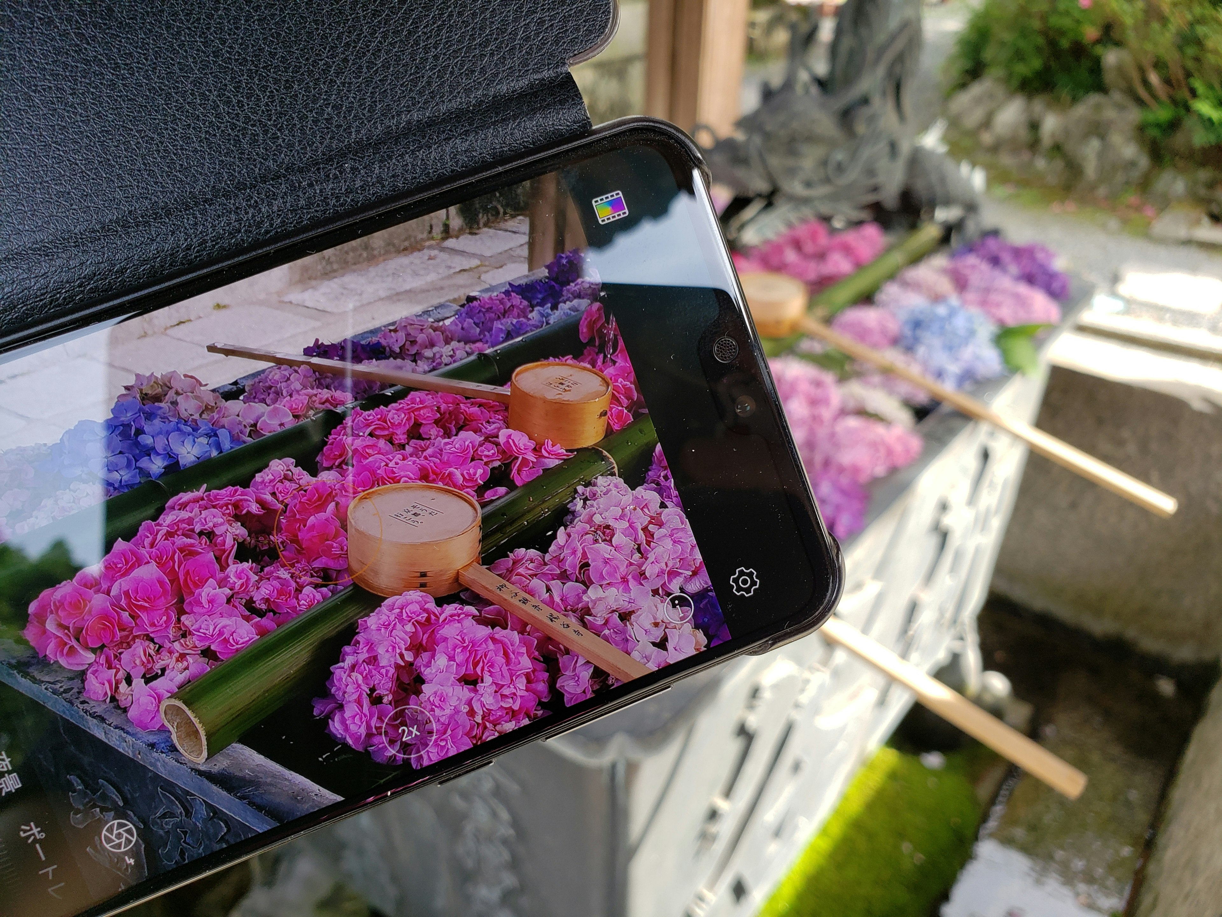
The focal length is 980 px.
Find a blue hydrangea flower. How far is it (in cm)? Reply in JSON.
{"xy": [951, 343], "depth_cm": 111.5}
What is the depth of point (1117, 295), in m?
1.446
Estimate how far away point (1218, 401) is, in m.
1.310
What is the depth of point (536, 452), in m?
0.408
